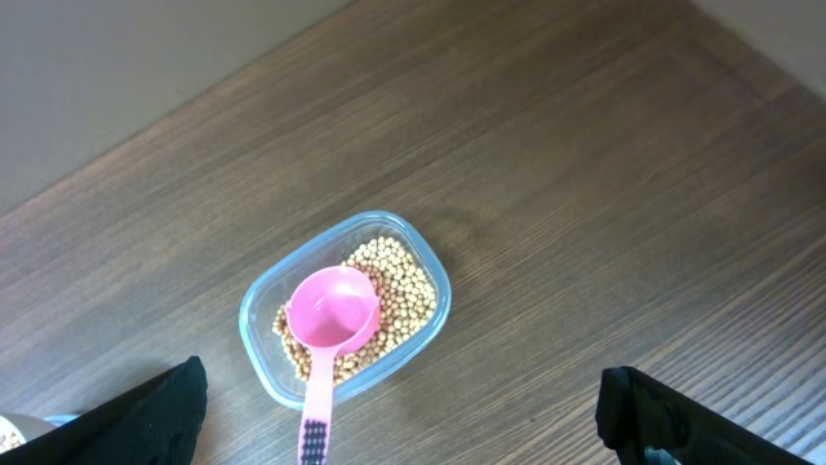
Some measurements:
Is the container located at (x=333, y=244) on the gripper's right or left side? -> left
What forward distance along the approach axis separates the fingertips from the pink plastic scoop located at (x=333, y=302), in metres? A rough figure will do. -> 0.23 m
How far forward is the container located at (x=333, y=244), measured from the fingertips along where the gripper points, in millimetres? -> 238 mm
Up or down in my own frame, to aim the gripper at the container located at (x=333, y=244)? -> down
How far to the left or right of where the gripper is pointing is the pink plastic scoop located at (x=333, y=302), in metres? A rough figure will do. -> left: 0.07 m
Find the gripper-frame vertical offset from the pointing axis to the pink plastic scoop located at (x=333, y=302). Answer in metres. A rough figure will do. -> down: 0.13 m
